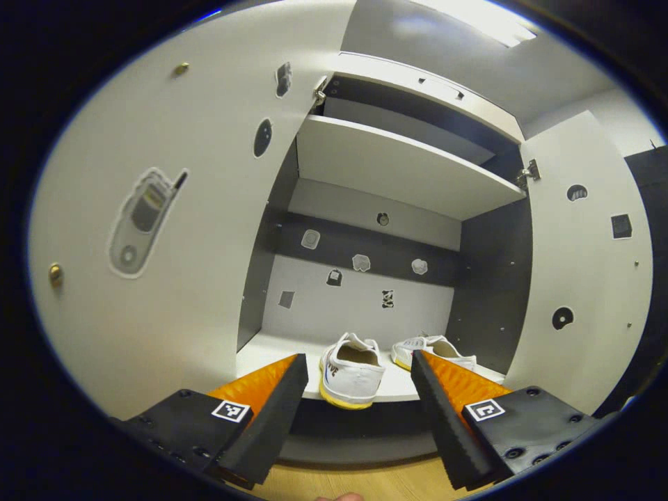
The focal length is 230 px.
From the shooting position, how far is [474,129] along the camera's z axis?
386 millimetres

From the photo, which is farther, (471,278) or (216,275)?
(471,278)

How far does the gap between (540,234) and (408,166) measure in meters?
0.322

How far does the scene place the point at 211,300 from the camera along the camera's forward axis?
16.6cm

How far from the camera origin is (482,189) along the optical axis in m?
0.405

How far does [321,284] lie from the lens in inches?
21.80

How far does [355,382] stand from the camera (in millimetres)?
220

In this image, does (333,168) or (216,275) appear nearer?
(216,275)

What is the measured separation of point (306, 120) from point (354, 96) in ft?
0.630

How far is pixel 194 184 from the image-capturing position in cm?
10.6

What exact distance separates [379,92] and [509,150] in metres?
0.381

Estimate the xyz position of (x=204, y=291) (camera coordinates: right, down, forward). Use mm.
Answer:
(-102, 35, 151)

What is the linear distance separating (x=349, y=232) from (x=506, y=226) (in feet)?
1.319

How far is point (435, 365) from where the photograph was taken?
110mm

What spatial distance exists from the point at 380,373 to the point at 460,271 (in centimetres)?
46.6

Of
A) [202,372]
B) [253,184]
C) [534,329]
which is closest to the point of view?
[202,372]

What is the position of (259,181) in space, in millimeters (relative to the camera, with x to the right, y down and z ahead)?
(-82, -84, 222)

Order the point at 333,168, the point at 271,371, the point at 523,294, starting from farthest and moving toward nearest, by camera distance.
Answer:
the point at 333,168
the point at 523,294
the point at 271,371

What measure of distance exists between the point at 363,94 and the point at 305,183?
11.92 inches

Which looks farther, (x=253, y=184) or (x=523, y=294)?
(x=523, y=294)

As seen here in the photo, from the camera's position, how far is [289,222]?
0.560m

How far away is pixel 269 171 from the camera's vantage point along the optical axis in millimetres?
241

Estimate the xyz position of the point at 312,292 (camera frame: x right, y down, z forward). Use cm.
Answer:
(-5.5, 12.0, 55.0)
